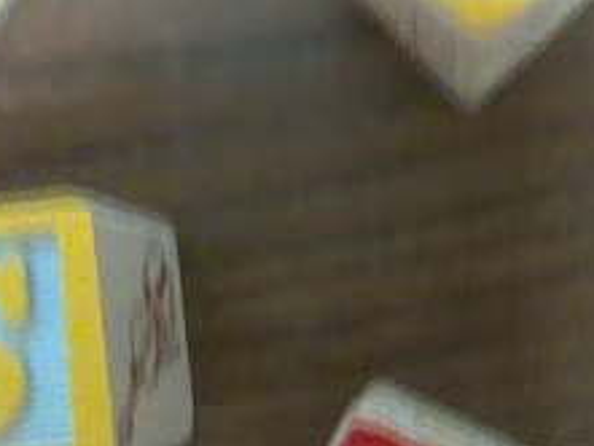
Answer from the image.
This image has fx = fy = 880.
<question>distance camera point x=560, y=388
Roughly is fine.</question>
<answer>11 cm.</answer>
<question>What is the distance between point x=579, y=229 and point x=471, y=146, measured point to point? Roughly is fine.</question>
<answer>2 cm.</answer>
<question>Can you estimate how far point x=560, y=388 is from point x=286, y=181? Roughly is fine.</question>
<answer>5 cm.</answer>
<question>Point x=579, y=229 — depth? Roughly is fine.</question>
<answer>11 cm.</answer>
